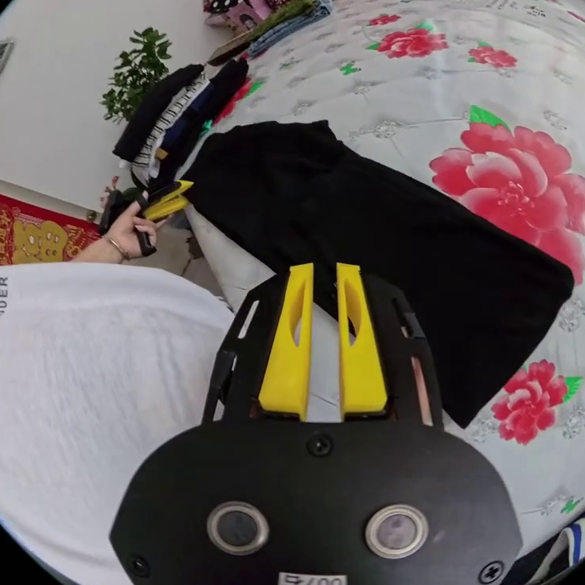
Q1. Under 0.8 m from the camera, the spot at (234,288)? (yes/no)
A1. Yes.

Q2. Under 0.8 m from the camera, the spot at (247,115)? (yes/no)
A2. Yes.

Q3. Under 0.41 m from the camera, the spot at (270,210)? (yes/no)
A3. Yes.

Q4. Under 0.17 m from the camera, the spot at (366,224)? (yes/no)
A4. No.

